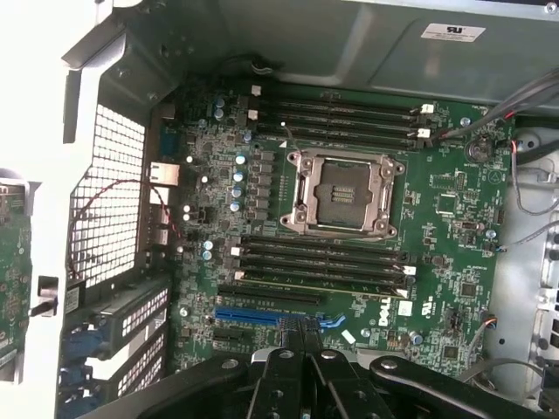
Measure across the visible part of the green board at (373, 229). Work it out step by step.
Physical size ≈ 28.2 cm
Edge pixels: (181, 226), (499, 231)
Size in the image = √((499 − 181)² + (231 − 226)²) = 318 px
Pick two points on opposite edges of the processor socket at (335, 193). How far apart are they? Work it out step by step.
Physical size ≈ 8.3 cm
Edge pixels: (294, 190), (390, 199)
Size in the image = √((390 − 294)² + (199 − 190)²) = 96 px
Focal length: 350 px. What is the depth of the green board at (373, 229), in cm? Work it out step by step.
Depth = focal length × physical size / size in the image = 350 × 28.2 / 318 = 31.0 cm
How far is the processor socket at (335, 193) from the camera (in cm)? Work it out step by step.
Depth = focal length × physical size / size in the image = 350 × 8.3 / 96 = 30.3 cm
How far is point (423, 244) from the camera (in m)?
0.30
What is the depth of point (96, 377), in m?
0.21
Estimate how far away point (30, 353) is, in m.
0.16
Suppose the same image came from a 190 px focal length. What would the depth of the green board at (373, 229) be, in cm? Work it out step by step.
Depth = focal length × physical size / size in the image = 190 × 28.2 / 318 = 16.8 cm
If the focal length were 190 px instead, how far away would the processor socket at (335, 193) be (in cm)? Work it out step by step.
Depth = focal length × physical size / size in the image = 190 × 8.3 / 96 = 16.4 cm
